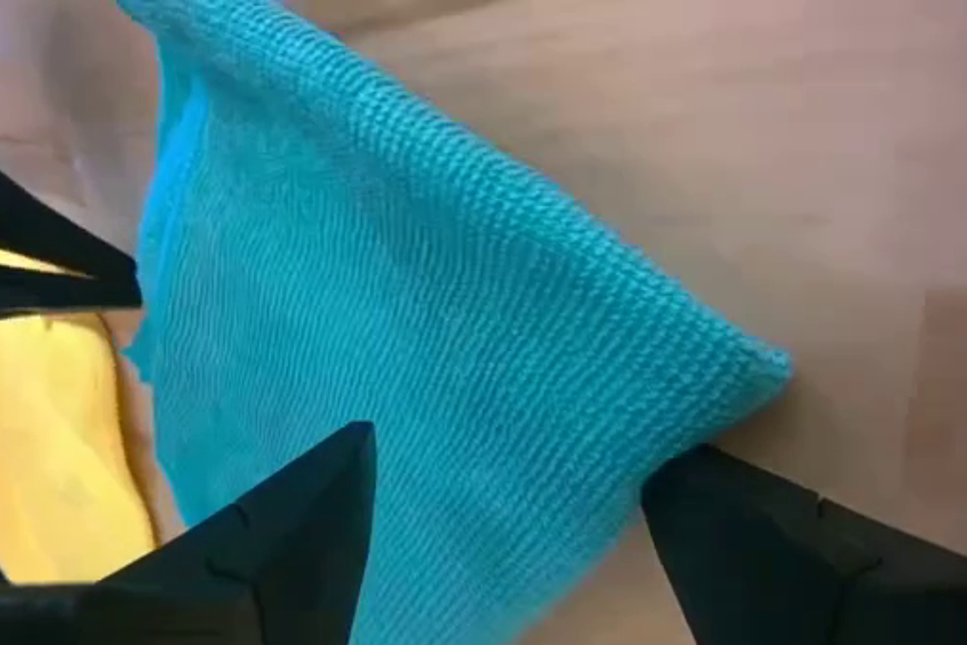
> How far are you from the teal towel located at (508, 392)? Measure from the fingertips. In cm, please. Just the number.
1.0
